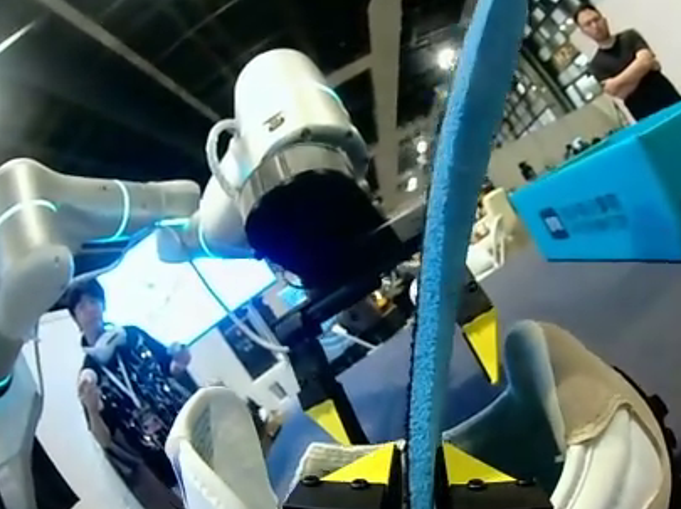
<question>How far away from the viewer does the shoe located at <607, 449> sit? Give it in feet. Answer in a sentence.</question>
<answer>The shoe located at <607, 449> sits about 0.2 feet away.</answer>
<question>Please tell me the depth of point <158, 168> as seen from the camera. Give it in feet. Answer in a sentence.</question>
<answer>I'd estimate 18.8 feet.</answer>
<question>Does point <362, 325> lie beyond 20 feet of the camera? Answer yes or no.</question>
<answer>No.</answer>
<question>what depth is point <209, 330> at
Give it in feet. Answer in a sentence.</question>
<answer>That's 5.9 feet.</answer>
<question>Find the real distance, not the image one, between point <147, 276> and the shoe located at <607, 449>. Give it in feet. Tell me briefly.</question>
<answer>6.8 feet or so.</answer>
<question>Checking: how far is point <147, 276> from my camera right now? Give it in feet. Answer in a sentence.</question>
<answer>That's 5.8 feet.</answer>
